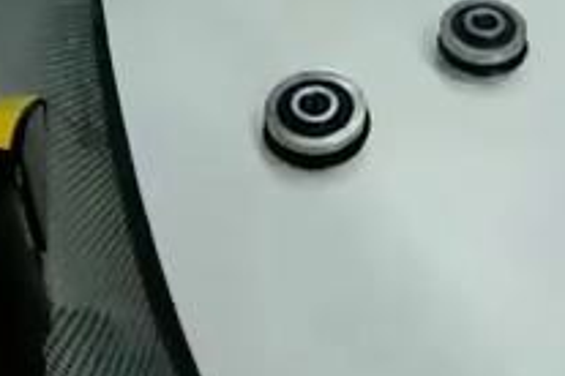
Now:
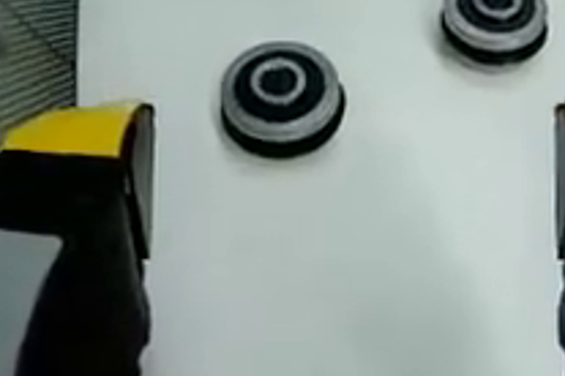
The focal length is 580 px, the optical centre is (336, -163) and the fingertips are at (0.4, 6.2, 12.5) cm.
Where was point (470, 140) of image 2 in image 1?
[472, 145]
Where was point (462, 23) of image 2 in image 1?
[457, 43]
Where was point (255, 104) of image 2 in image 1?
[296, 123]
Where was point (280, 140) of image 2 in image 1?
[319, 153]
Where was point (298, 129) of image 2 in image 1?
[334, 143]
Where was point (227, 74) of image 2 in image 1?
[269, 100]
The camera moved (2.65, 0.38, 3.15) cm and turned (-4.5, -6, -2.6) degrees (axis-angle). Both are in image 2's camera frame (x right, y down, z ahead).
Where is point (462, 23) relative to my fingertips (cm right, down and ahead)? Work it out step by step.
Match in image 1: (457, 43)
Lens distortion: noticeable, but triangulation still works here
Corrected for the turn = (457, 43) rotated by (4.5, 6, 2.6) degrees = (510, 4)
Parallax in x = 510 - 462 = 48 px
Pixels from centre = 510 - 336 = 174 px
Depth = (focal length * move right - pixels from centre * move ahead) / parallax = (580 * 2.65 - 174 * 3.15) / 48 = (1537 - 548.1) / 48 = 988.9 / 48 = 20.6 cm
Right of the camera: about 4.7 cm
Down from the camera: about 7.0 cm
From the fingertips = (right, down, depth) - fingertips = (4.7, 7.0, 20.6) - (0.4, 6.2, 12.5) = (4.3, 0.8, 8.1) cm
Between the fingers? no
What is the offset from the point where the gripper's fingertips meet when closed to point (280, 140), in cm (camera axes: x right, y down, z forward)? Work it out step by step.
Match in image 1: (319, 153)
Lens distortion: noticeable, but triangulation still works here
Corrected for the turn = (319, 153) rotated by (4.5, 6, 2.6) degrees = (367, 97)
Parallax in x = 367 - 280 = 87 px
Pixels from centre = 367 - 336 = 31 px
Depth = (focal length * move right - pixels from centre * move ahead) / parallax = (580 * 2.65 - 31 * 3.15) / 87 = (1537 - 97.65) / 87 = 1439.35 / 87 = 16.5 cm
Right of the camera: about -1.8 cm
Down from the camera: about 9.6 cm
From the fingertips = (right, down, depth) - fingertips = (-1.8, 9.6, 16.5) - (0.4, 6.2, 12.5) = (-2.2, 3.4, 4.0) cm
Between the fingers? no
